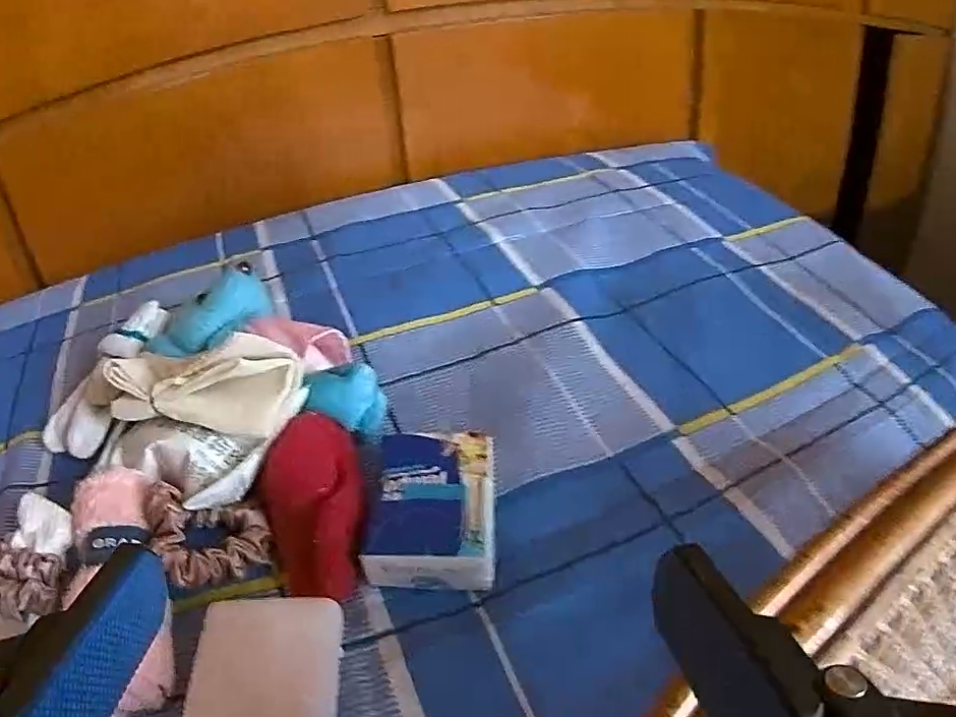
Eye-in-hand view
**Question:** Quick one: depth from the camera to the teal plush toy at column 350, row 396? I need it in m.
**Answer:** 0.31 m.

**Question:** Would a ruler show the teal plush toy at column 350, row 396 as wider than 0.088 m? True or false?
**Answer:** False.

